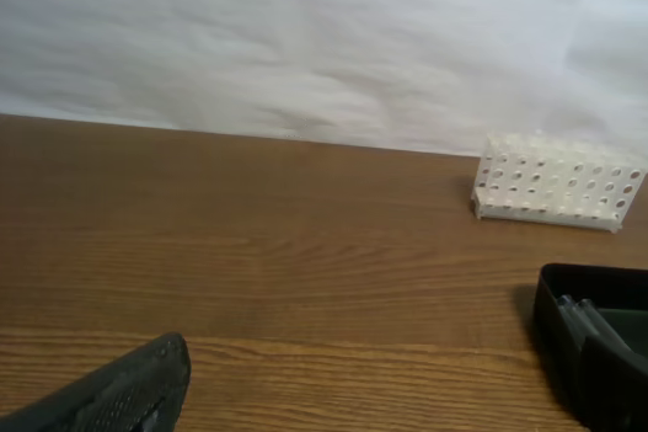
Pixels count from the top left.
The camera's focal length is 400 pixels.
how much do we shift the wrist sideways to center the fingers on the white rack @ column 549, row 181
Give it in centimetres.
right 18.5 centimetres
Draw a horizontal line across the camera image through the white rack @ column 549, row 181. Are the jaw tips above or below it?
below
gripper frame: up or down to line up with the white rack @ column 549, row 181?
down
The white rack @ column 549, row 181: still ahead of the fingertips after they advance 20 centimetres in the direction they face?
yes
